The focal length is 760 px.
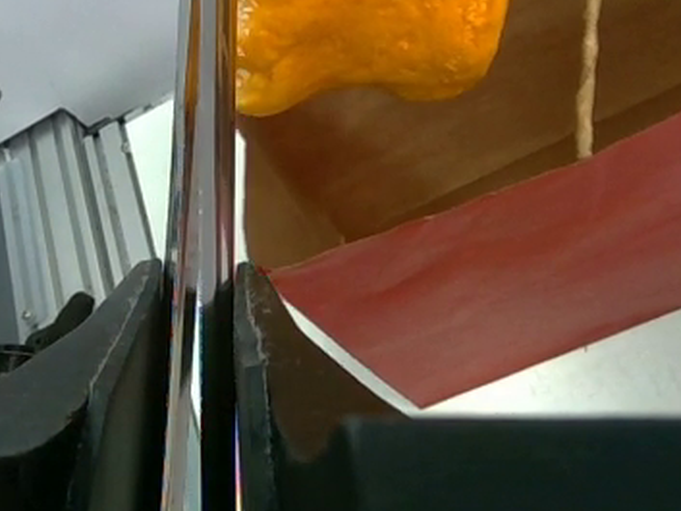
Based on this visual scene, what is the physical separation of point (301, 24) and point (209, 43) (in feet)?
0.222

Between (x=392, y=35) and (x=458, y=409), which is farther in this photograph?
(x=458, y=409)

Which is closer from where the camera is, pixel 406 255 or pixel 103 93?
pixel 406 255

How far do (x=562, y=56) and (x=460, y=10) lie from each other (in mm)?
253

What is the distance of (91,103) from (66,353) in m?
0.658

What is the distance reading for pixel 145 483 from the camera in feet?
0.361

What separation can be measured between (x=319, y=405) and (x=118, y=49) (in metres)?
0.633

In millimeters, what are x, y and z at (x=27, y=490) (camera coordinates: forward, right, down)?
(48, -20, 15)

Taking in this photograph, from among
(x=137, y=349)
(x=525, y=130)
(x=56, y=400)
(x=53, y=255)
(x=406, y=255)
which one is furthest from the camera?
(x=53, y=255)

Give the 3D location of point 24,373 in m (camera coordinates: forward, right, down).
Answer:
(0.087, -0.038, 0.014)

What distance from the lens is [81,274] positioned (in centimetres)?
64.4

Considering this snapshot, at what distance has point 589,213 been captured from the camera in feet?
0.989

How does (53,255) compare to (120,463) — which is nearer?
(120,463)

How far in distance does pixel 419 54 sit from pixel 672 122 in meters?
0.093

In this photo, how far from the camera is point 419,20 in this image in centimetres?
19.9

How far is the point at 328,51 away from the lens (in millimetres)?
208

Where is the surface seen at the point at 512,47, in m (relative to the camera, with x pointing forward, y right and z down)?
(0.405, 0.089, -0.110)

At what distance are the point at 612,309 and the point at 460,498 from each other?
0.431 metres

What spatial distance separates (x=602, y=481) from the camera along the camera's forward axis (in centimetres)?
3.5

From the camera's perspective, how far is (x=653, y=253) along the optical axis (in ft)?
1.234

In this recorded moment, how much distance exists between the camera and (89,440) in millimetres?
69

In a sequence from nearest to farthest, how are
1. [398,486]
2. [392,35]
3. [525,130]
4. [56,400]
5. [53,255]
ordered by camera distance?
[398,486] → [56,400] → [392,35] → [525,130] → [53,255]

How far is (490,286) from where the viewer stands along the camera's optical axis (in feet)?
1.133
